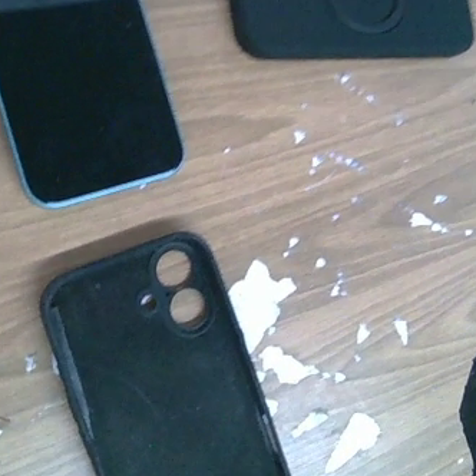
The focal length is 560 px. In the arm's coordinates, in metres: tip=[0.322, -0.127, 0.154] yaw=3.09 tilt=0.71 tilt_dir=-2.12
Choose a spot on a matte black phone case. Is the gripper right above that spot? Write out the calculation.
Matte black phone case: pixel (165, 397)
Where the gripper would land: (66, 332)
Error right in the picture ≈ 0.042 m
Error up in the picture ≈ -0.029 m
Picture right, in the arm's axes = (cos(yaw), sin(yaw)) = (cos(3.09), sin(3.09)) = (-0.999, 0.052)
Picture up, in the arm's axes = (-sin(yaw), cos(yaw)) = (-0.052, -0.999)
Move = error right × picture right + error up × picture up = 0.042 × (-0.999, 0.052) + (-0.029) × (-0.052, -0.999) = (-0.040, 0.031) m
Goal = tip + move = (0.322, -0.127) + (-0.040, 0.031) = (0.282, -0.096) m
Distance to move = √((-0.040)² + 0.031²) = 0.051 m
Lined up (within 0.02 m)? 0.051 ≥ 0.02, so no
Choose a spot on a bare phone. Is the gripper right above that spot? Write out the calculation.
Bare phone: pixel (60, 25)
Where the gripper would land: (66, 332)
Error right in the picture ≈ -0.006 m
Error up in the picture ≈ 0.126 m
Picture right, in the arm's axes = (cos(yaw), sin(yaw)) = (cos(3.09), sin(3.09)) = (-0.999, 0.052)
Picture up, in the arm's axes = (-sin(yaw), cos(yaw)) = (-0.052, -0.999)
Move = error right × picture right + error up × picture up = -0.006 × (-0.999, 0.052) + 0.126 × (-0.052, -0.999) = (-0.001, -0.126) m
Goal = tip + move = (0.322, -0.127) + (-0.001, -0.126) = (0.321, -0.253) m
Distance to move = √((-0.001)² + (-0.126)²) = 0.126 m
Lined up (within 0.02 m)? 0.126 ≥ 0.02, so no
